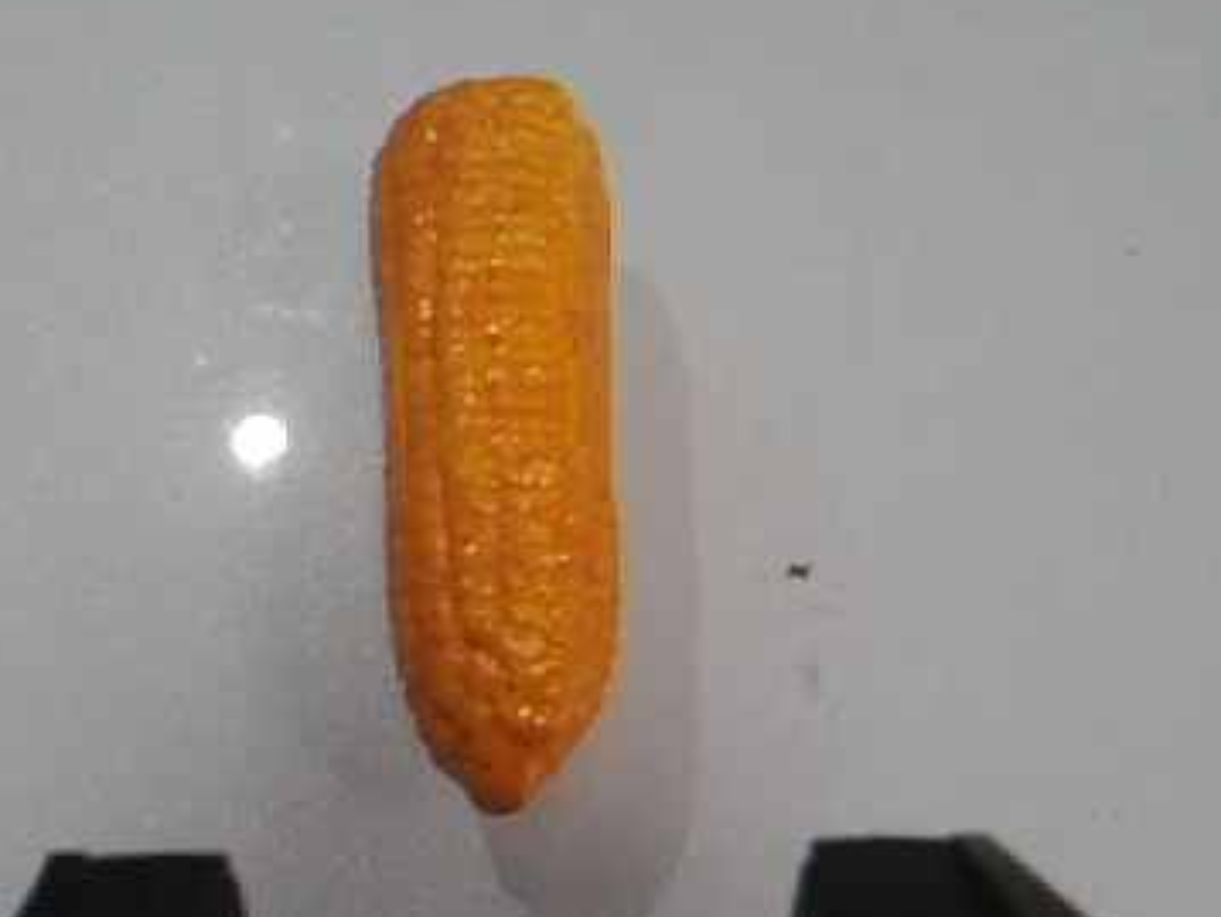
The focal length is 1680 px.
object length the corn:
132 mm
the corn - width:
38 mm
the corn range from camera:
292 mm
